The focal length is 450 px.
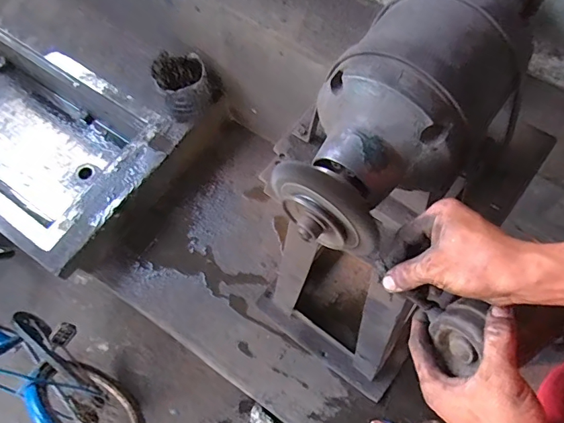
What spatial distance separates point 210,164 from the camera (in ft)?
5.14

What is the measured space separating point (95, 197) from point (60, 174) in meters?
0.43

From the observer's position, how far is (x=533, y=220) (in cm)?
103.8

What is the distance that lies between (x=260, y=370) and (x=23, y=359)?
1.29 m

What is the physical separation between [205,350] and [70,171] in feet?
2.94

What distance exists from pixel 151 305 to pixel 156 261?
5.37 inches

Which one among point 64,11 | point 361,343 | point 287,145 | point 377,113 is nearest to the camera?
point 377,113

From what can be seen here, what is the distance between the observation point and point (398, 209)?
57.6 centimetres

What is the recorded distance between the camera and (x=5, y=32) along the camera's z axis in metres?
1.77

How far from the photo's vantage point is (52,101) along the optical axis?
1952 millimetres

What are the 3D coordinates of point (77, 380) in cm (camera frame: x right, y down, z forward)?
(-82.7, 68.3, 182.8)

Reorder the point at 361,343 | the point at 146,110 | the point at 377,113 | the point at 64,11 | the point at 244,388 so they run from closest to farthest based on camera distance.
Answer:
1. the point at 377,113
2. the point at 361,343
3. the point at 244,388
4. the point at 146,110
5. the point at 64,11

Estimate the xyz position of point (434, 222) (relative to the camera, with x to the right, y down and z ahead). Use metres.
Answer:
(0.132, 0.010, 0.392)

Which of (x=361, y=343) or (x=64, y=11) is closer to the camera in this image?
(x=361, y=343)

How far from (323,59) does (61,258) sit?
89.1cm

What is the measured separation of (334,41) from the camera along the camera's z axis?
42.04 inches

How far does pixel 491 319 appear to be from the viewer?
1.230ft

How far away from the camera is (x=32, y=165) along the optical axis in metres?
1.73

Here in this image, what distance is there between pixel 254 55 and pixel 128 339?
1526 mm

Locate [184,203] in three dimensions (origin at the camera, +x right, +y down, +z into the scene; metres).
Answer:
(-0.328, -0.028, 1.516)

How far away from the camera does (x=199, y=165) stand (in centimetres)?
154.7

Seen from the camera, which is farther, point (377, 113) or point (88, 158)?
point (88, 158)

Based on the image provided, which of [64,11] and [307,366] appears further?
[64,11]
